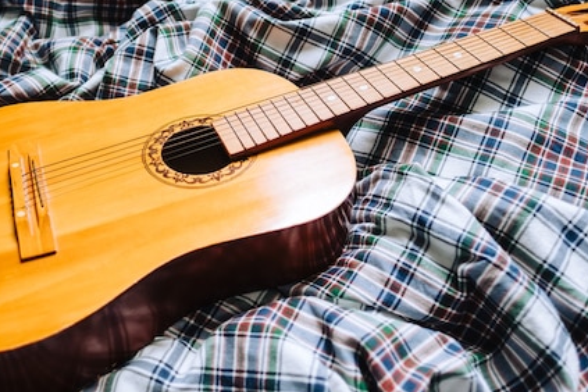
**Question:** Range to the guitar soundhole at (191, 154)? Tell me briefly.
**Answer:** Depth: 88.0 centimetres.

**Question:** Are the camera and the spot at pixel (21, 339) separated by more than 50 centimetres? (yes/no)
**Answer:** yes

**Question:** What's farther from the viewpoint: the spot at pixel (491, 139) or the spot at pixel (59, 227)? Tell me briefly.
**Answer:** I think the spot at pixel (491, 139).

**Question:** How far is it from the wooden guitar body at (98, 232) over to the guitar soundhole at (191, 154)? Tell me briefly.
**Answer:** I'd say 15.9 centimetres.

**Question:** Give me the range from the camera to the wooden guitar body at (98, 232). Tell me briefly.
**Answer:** The wooden guitar body at (98, 232) sits about 77.4 centimetres away.

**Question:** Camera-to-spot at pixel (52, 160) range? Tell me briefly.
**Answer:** The depth is 84.9 centimetres.

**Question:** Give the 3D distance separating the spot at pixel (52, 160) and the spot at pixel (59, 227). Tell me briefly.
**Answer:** 10.0 centimetres

